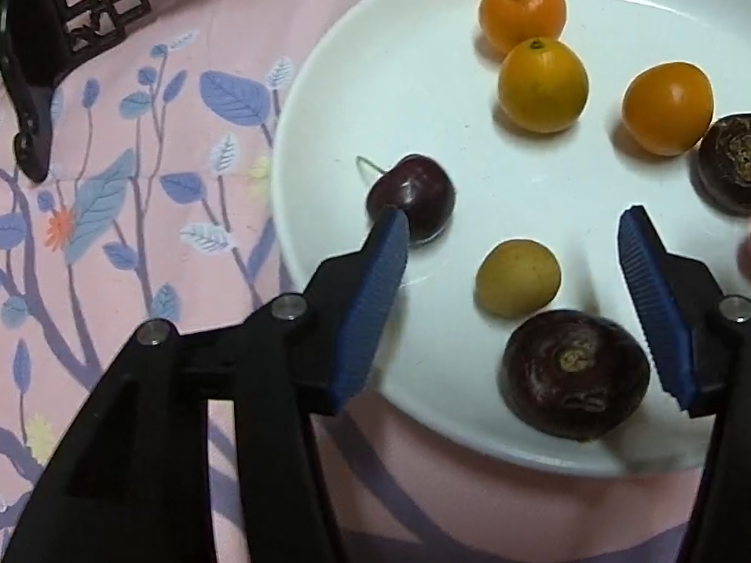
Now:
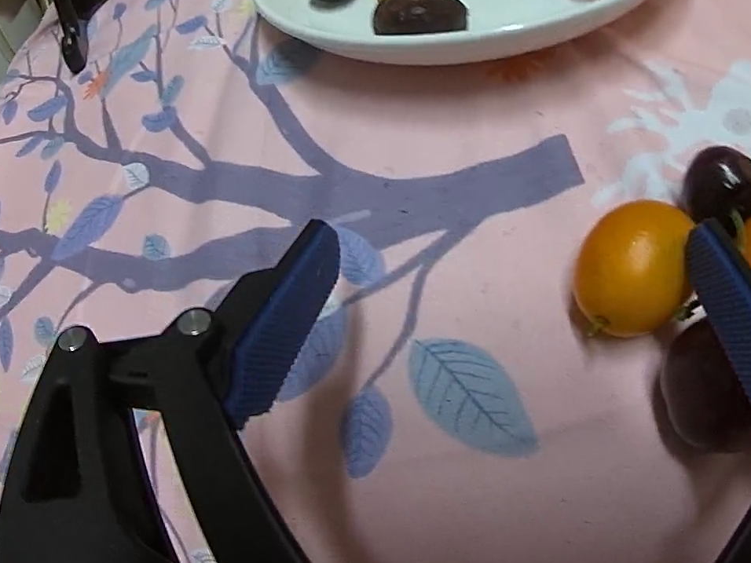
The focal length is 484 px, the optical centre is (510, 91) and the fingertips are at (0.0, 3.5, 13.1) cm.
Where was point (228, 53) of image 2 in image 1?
[243, 273]
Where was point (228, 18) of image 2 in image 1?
[236, 191]
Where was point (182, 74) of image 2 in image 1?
[175, 285]
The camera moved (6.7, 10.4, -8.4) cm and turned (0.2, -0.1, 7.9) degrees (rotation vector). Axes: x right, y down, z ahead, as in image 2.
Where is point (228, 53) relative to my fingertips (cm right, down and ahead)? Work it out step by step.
Same point in image 1: (243, 273)
Lens distortion: too large to triangulate
Depth by eye ~ 23.4 cm
Right of the camera ~ -15.6 cm
Down from the camera ~ -2.1 cm
Offset = (right, down, depth) - fingertips = (-15.6, -2.1, 23.4) - (0.0, 3.5, 13.1) = (-15.6, -5.6, 10.3) cm
Between the fingers? no
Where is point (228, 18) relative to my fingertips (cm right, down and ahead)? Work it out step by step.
Same point in image 1: (236, 191)
Lens distortion: too large to triangulate
Depth by eye ~ 26.0 cm
Right of the camera ~ -17.5 cm
Down from the camera ~ -4.5 cm
Offset = (right, down, depth) - fingertips = (-17.5, -4.5, 26.0) - (0.0, 3.5, 13.1) = (-17.5, -8.0, 12.9) cm
Between the fingers? no
